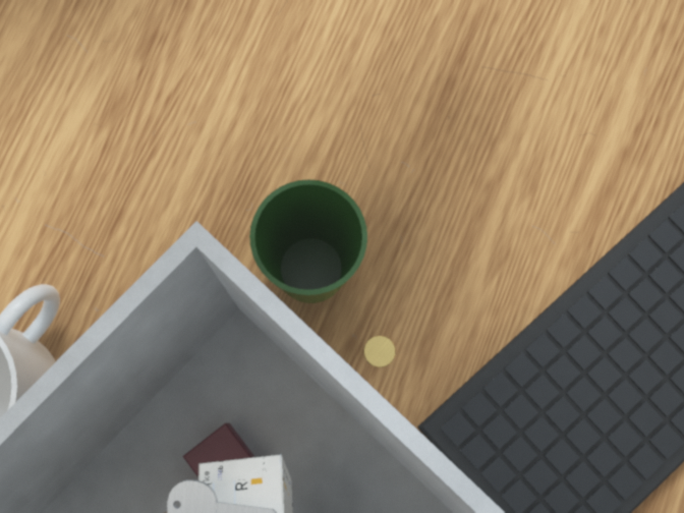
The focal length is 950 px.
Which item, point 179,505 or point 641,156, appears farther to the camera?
point 641,156

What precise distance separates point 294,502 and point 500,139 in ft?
0.93

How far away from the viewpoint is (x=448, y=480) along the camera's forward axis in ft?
1.33

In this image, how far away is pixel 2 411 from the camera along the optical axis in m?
0.62

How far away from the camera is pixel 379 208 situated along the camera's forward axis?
65.3 centimetres

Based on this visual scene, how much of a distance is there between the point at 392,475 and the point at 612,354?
0.536ft

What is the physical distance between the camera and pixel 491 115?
0.67 m

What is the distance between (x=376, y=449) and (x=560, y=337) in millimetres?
141

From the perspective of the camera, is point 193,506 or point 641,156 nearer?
point 193,506

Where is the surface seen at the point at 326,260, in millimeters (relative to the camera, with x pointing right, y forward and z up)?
(-11, 642, -2)

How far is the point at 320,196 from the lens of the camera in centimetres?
56.1

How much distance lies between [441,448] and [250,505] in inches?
6.90

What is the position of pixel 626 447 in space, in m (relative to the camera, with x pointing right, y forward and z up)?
(0.182, 0.610, -0.122)

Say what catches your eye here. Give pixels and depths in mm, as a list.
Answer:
- key [205,500]: 461 mm
- keyboard [639,345]: 622 mm
- coin [380,351]: 633 mm

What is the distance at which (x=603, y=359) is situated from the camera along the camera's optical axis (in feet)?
2.04

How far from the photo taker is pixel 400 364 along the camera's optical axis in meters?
0.63

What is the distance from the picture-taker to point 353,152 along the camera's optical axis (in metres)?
0.66
